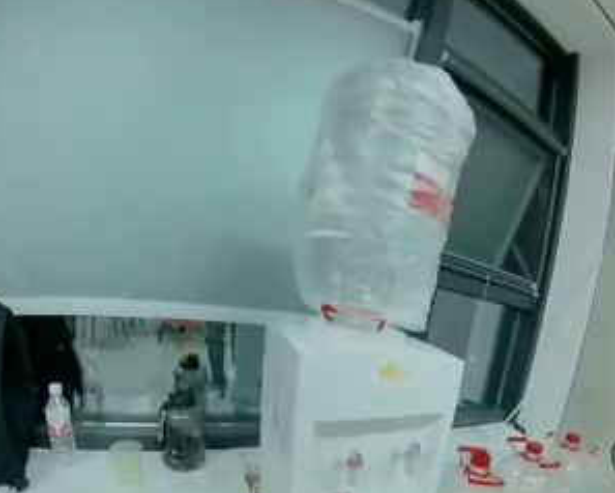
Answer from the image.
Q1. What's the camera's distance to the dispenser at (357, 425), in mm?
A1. Roughly 430 millimeters

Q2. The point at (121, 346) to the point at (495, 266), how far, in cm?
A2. Roughly 163 centimeters

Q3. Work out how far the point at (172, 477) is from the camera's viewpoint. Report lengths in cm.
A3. Roughly 70 centimeters

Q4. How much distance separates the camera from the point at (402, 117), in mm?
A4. Roughly 490 millimeters

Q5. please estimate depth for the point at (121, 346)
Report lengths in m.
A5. Roughly 0.99 meters

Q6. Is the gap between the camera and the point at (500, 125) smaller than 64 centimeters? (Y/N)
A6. N

